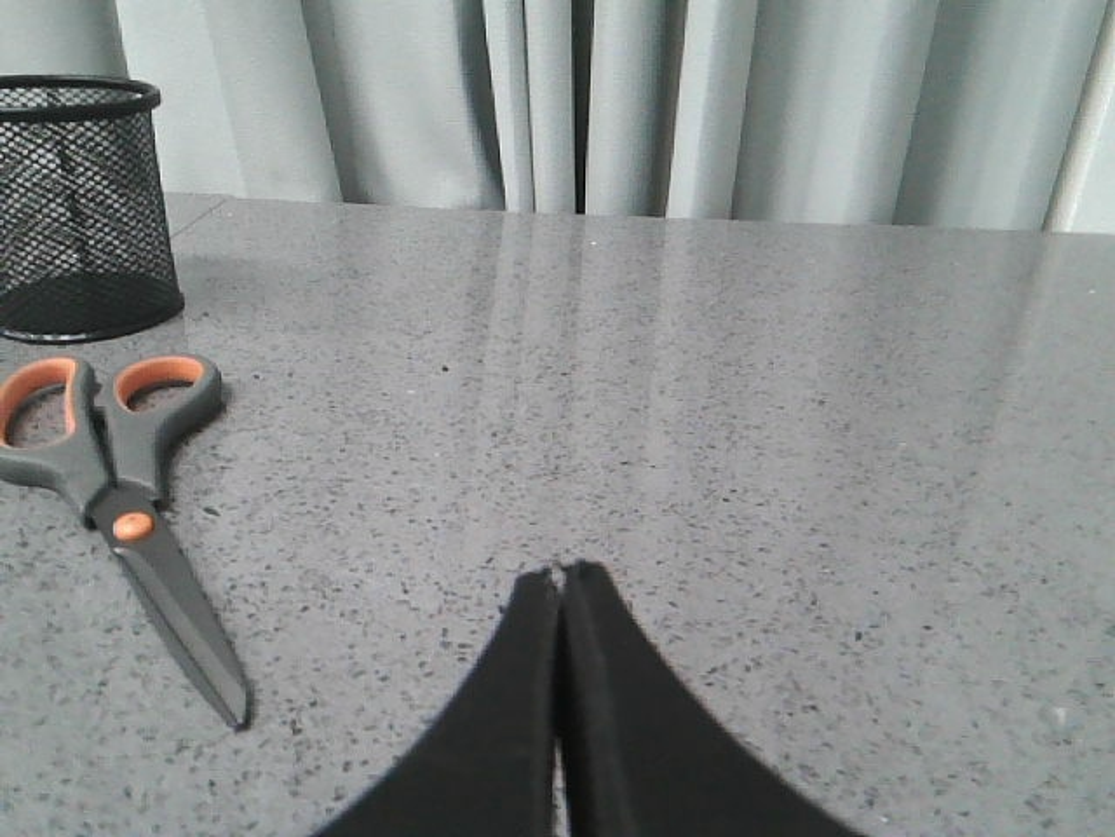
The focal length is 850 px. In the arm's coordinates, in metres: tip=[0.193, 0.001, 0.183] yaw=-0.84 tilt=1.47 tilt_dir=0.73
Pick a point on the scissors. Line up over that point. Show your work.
Scissors: pixel (110, 478)
Where the gripper would land: below the picture
Gap right in the picture: about -0.137 m
Gap up in the picture: about 0.138 m
Picture right, in the arm's axes = (cos(yaw), sin(yaw)) = (cos(-0.84), sin(-0.84)) = (0.667, -0.745)
Picture up, in the arm's axes = (-sin(yaw), cos(yaw)) = (0.745, 0.667)
Move = gap right * picture right + gap up * picture up = -0.137 * (0.667, -0.745) + 0.138 * (0.745, 0.667) = (0.011, 0.194) m
Goal = tip + move = (0.193, 0.001) + (0.011, 0.194) = (0.204, 0.195) m
Distance to move = sqrt(0.011^2 + 0.194^2) = 0.194 m
Lined up before moving (within 0.02 m)? 0.194 >= 0.02, so no
